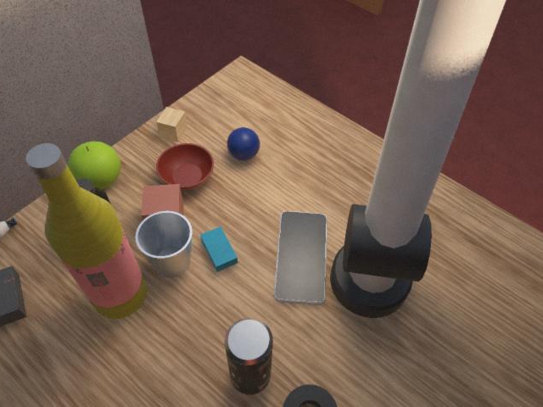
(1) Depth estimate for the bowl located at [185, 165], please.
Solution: 839 millimeters.
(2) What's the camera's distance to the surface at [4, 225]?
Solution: 748 millimeters.
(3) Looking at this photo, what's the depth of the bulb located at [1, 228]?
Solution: 744 millimeters.
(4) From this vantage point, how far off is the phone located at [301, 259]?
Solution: 735 millimeters.
